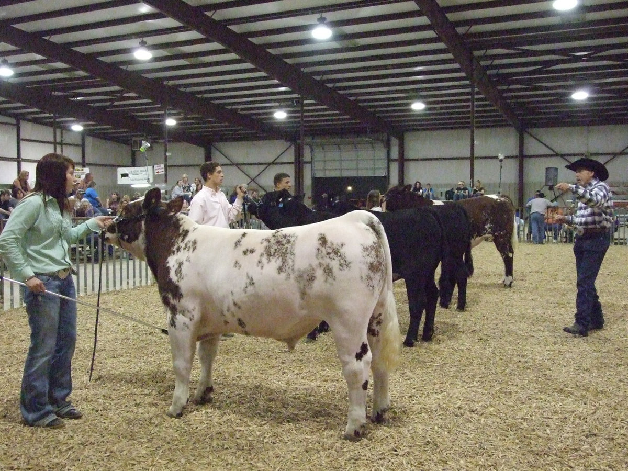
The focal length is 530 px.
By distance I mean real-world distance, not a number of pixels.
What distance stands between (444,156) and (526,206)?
7803mm

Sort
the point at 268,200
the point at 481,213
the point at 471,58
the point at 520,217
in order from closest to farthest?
the point at 268,200
the point at 481,213
the point at 471,58
the point at 520,217

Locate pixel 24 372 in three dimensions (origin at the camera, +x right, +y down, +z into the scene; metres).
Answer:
(-1.82, 0.87, 3.37)

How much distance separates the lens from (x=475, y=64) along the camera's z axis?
15000 mm

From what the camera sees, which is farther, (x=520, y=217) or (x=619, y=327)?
(x=520, y=217)

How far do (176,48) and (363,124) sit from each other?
10.1m

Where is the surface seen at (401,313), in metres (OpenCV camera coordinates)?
(1.15, 1.03, 7.07)

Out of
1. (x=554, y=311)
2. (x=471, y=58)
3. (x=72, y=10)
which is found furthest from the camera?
(x=471, y=58)

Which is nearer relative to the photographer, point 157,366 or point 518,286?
point 157,366

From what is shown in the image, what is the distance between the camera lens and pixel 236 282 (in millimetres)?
3359

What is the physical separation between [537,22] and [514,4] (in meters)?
1.70

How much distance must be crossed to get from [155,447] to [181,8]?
10.1m

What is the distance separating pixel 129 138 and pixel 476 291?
2571cm

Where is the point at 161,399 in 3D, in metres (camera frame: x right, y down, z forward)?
(-1.12, 1.21, 3.95)

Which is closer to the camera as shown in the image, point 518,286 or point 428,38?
point 518,286

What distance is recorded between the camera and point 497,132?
24406mm

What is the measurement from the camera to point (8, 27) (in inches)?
486

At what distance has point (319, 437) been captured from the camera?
329 cm

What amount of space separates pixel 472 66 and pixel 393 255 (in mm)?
10829

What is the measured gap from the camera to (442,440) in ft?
10.7

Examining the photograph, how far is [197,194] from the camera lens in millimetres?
5418

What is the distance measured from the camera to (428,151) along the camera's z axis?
2539 centimetres

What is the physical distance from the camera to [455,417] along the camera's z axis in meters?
3.62
